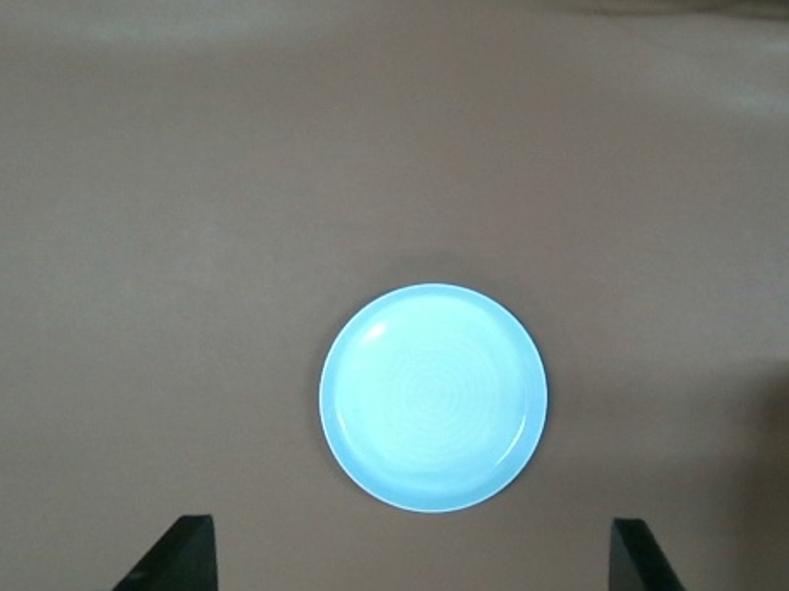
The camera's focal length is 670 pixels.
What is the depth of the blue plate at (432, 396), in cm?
55.0
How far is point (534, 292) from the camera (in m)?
0.575
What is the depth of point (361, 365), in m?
0.556
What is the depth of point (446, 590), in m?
0.557
